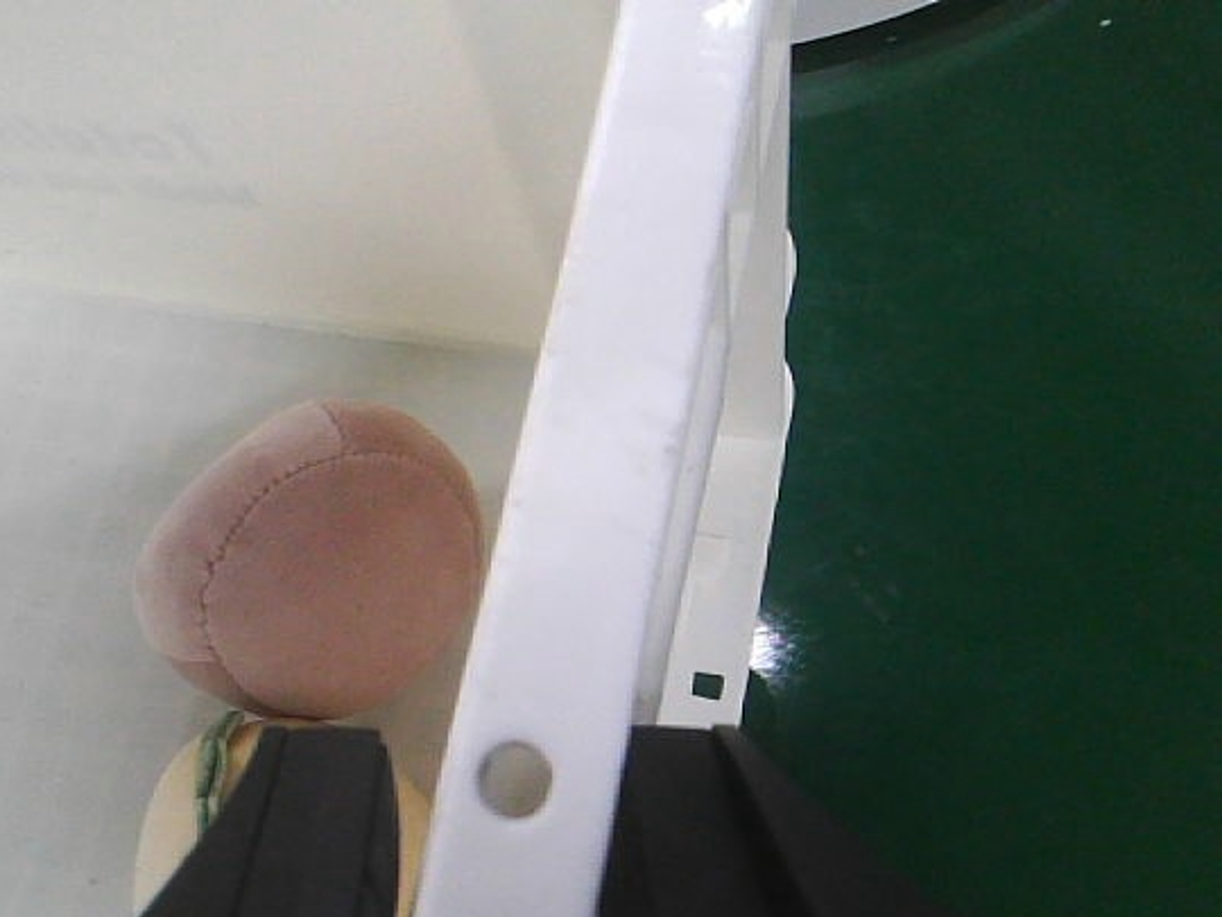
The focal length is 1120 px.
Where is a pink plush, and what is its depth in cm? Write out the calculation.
Location: (313, 567)
Opposite edges: (199, 684), (441, 442)
Size in the image = √((441 - 199)² + (684 - 442)²) = 342 px
Physical size ≈ 9.0 cm
Depth = focal length × physical size / size in the image = 1120 × 9.0 / 342 = 29.5 cm
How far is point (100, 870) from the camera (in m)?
0.333
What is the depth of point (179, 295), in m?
0.388
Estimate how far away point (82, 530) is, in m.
0.377
